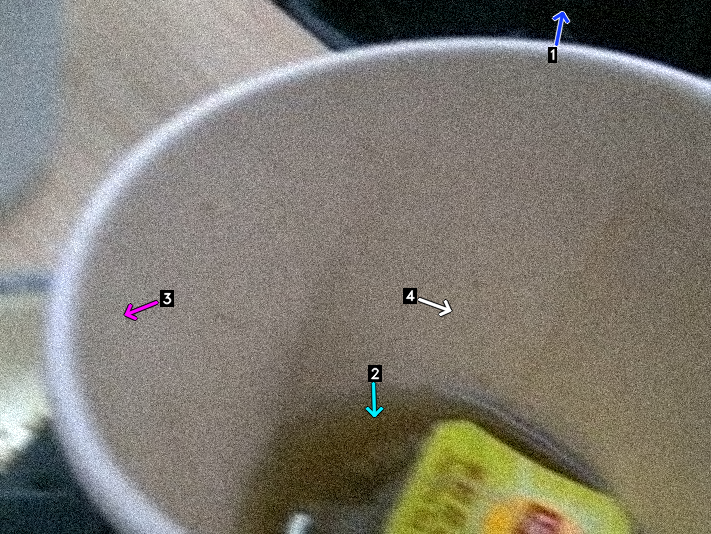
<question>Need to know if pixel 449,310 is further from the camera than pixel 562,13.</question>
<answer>No.</answer>
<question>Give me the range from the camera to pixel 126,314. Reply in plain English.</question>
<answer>As far as I can tell, pixel 126,314 is 80mm from the camera.</answer>
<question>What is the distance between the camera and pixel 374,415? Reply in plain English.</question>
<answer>Pixel 374,415 has a depth from the camera of 144mm.</answer>
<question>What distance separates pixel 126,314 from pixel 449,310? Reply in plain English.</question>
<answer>The actual distance between pixel 126,314 and pixel 449,310 is close to 63mm.</answer>
